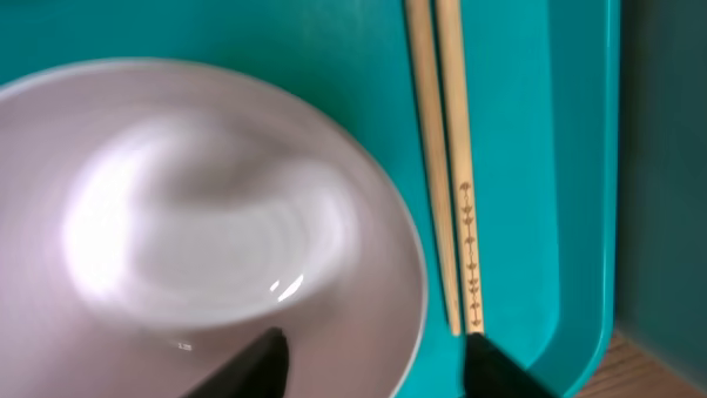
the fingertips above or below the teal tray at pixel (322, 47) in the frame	Below
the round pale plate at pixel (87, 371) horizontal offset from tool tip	Left by 3.5 inches
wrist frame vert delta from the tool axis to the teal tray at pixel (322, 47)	Up by 2.6 inches
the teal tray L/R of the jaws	Left
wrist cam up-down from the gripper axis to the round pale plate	Down by 1.0 inches
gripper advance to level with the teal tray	2.4 inches
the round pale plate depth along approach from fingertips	0.5 inches
